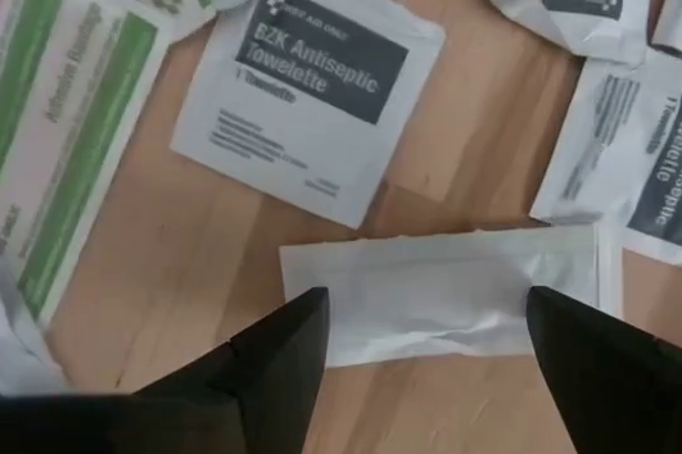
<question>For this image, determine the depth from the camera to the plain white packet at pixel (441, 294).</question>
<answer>11.4 centimeters</answer>
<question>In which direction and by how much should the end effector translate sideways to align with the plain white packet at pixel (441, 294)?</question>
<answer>right 0.2 centimeters</answer>
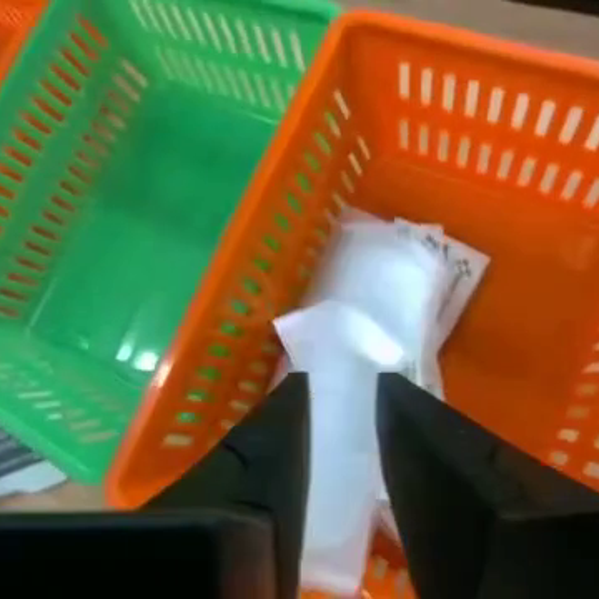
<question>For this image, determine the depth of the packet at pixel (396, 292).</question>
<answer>16.2 centimeters</answer>
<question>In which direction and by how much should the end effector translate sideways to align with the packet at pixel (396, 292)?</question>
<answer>right 1.9 centimeters</answer>
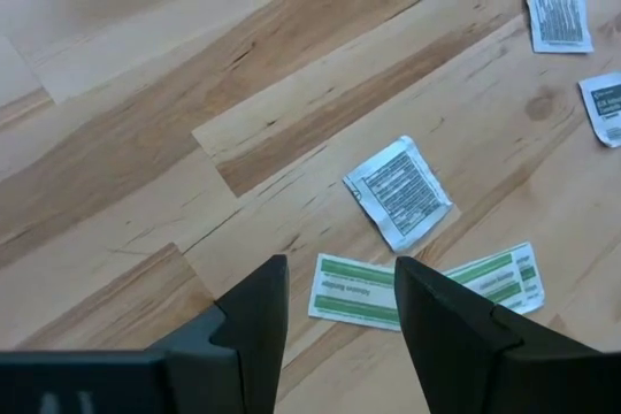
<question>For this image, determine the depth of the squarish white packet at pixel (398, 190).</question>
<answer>22.5 centimeters</answer>
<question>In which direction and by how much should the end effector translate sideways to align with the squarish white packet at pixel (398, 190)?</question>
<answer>right 4.2 centimeters</answer>
